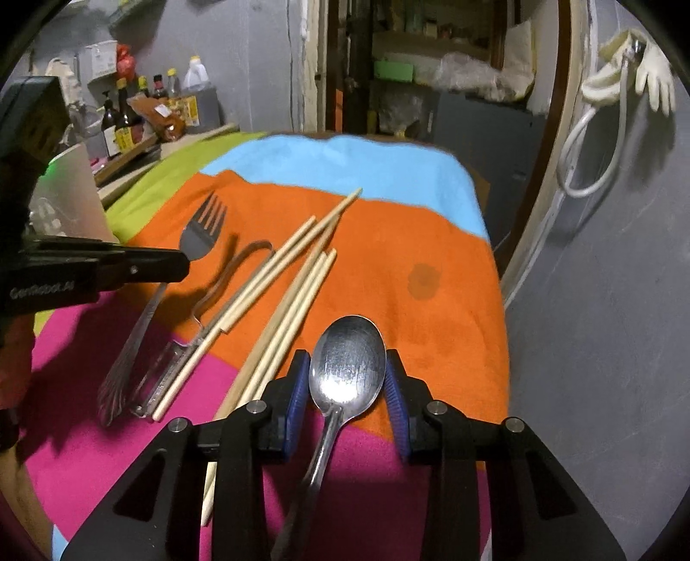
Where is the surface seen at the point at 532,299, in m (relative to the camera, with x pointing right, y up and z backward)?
(0.684, -0.040, -0.774)

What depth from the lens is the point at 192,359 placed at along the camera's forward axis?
12.8 centimetres

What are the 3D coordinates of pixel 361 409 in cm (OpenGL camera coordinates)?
(0.8, -5.3, -10.8)

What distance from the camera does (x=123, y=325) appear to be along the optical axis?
0.14m

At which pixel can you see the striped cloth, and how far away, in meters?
(388, 242), 0.203 meters

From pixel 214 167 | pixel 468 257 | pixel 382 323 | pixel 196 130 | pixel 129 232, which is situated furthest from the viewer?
pixel 196 130

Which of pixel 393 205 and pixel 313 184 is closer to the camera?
pixel 393 205

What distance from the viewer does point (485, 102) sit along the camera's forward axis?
0.70 meters

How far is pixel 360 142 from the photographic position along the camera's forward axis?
1.166ft

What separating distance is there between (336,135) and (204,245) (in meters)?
0.36

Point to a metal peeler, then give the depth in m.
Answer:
[224,281], 0.173 m

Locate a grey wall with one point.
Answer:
[604,281]

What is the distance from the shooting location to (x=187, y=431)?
0.203 ft

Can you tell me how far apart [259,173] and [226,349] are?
23.7 cm

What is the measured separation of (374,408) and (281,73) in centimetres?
77.0

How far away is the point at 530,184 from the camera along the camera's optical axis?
2.107 ft

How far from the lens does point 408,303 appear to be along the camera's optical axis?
0.536 feet

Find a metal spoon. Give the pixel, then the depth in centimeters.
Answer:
(347, 367), 11.1 centimeters

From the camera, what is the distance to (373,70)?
1.14 m

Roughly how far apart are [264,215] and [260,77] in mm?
617

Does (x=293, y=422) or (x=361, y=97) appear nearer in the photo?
(x=293, y=422)
